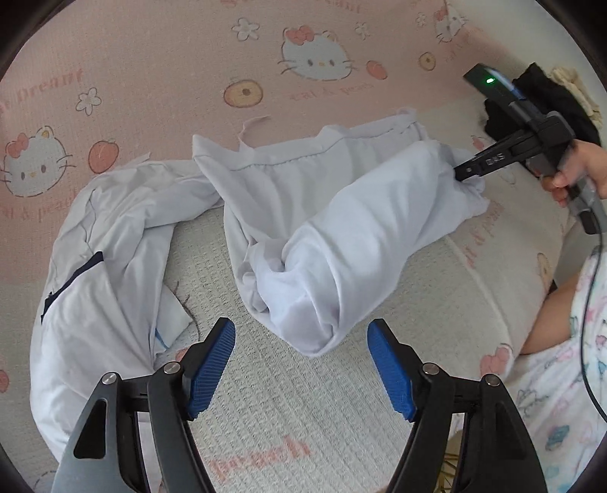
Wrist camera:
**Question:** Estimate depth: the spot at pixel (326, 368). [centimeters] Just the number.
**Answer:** 17.8

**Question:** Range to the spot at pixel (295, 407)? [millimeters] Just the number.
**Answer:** 167

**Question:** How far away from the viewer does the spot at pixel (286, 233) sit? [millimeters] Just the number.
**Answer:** 215

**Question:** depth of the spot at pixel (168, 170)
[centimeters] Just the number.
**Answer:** 24.9

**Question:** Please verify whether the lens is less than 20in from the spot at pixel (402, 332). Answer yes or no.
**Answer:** Yes

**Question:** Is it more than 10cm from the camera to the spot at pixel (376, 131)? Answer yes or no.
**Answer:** Yes

